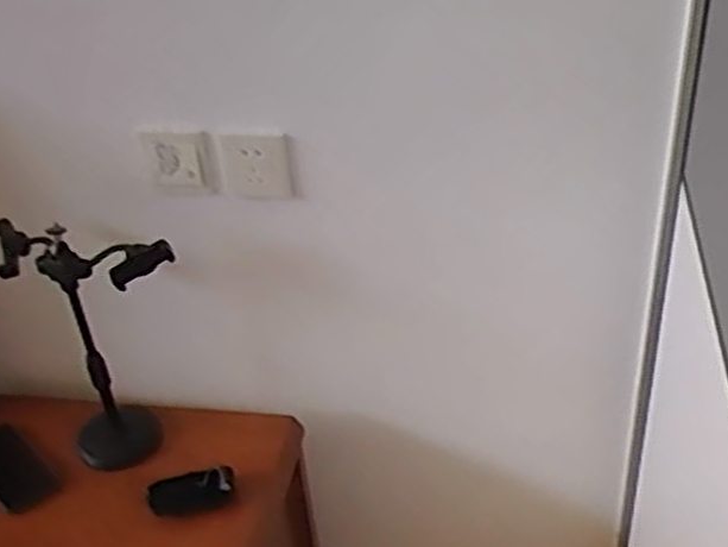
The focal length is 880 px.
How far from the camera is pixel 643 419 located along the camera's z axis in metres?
1.14

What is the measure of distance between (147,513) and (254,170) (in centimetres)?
43.5

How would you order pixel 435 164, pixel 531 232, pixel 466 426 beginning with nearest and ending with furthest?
pixel 435 164
pixel 531 232
pixel 466 426

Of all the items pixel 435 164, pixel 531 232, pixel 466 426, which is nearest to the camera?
pixel 435 164

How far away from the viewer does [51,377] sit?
3.863 ft

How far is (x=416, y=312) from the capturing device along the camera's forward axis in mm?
1176

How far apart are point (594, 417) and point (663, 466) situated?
14.4 centimetres

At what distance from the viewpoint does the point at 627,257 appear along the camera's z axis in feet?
3.73

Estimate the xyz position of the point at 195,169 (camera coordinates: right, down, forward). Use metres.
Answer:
(-0.197, -0.121, 1.037)

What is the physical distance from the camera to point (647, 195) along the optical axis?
1.07 metres

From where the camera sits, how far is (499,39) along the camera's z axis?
0.85m

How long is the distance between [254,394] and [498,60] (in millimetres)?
581

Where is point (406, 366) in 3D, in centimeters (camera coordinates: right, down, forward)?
(5.9, 12.9, 121.8)

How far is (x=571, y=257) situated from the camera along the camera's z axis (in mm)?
1139

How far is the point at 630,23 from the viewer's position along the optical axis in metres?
0.88

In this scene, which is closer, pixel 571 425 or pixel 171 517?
pixel 171 517

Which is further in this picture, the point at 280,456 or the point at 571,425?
the point at 571,425

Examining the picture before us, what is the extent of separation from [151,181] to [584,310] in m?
0.59

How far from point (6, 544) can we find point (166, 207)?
0.46 meters

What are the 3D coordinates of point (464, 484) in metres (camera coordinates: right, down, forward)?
(0.152, 0.318, 1.329)

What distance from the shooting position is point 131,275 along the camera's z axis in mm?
1020

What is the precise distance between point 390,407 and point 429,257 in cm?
24.7

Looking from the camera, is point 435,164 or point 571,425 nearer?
point 435,164
